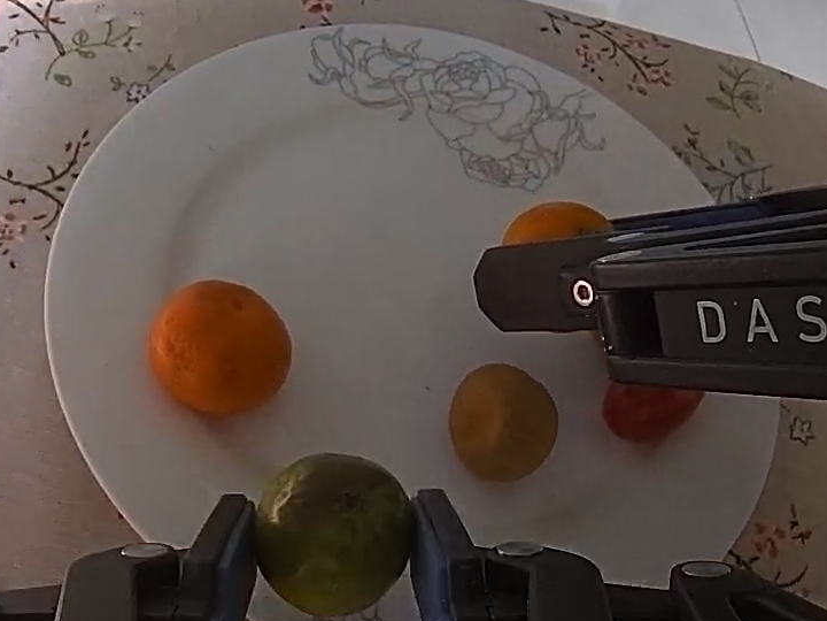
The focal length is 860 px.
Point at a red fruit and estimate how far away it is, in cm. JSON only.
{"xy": [640, 413], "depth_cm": 20.8}
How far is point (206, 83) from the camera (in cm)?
25.4
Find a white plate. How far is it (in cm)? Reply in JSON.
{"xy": [334, 169], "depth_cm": 25.4}
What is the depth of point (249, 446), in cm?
20.1
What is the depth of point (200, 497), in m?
0.186
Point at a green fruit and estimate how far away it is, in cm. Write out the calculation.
Location: (334, 521)
Edges: (334, 454), (334, 616)
Size in pixels = 616 − 454 = 162 px
Physical size ≈ 2.7 cm
Distance from the camera = focal length × physical size ÷ size in pixels = 860 × 2.7 ÷ 162 = 14.3 cm
